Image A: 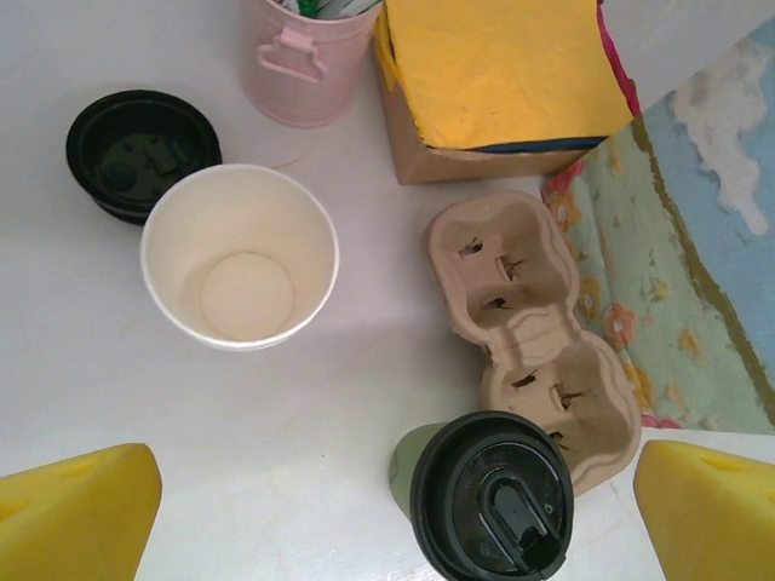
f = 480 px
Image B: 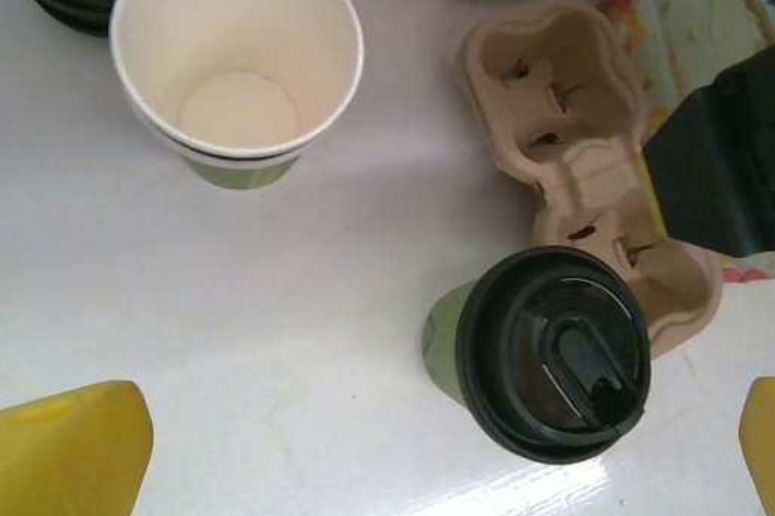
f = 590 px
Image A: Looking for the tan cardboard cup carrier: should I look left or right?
Right.
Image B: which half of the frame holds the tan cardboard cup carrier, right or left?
Right.
